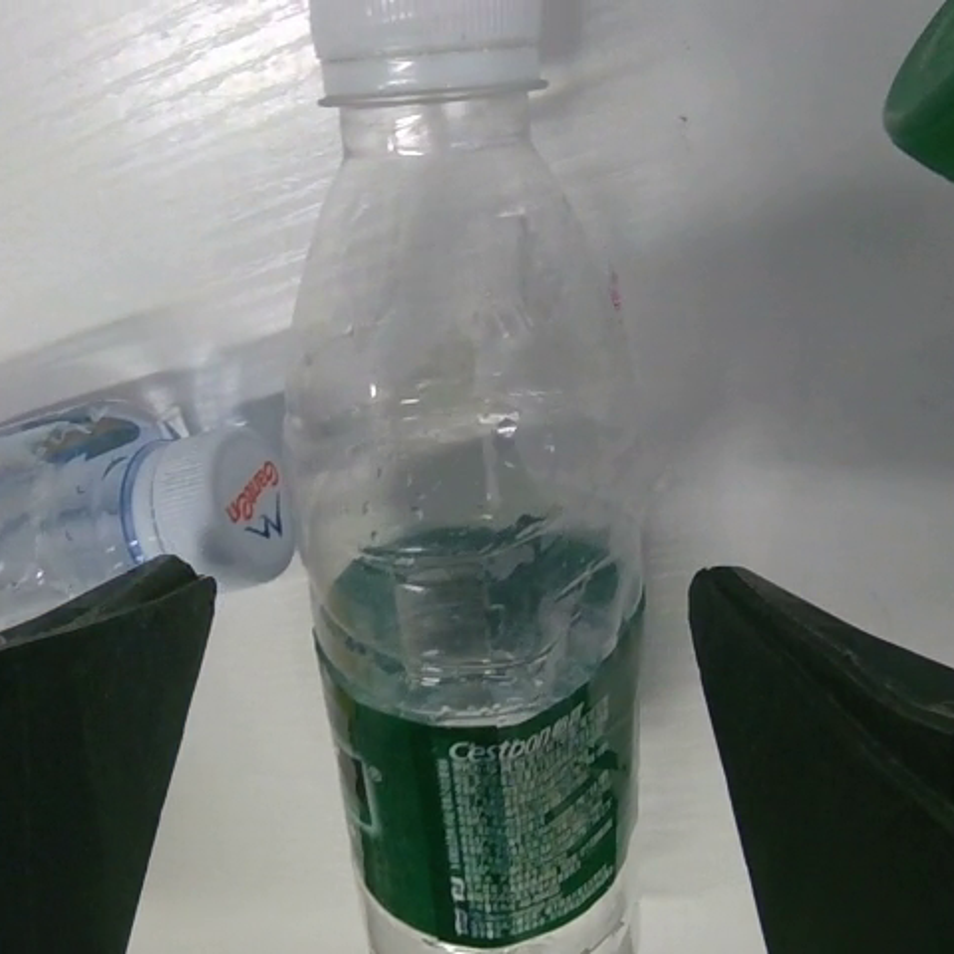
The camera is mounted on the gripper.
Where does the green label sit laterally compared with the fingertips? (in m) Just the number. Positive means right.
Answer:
0.007
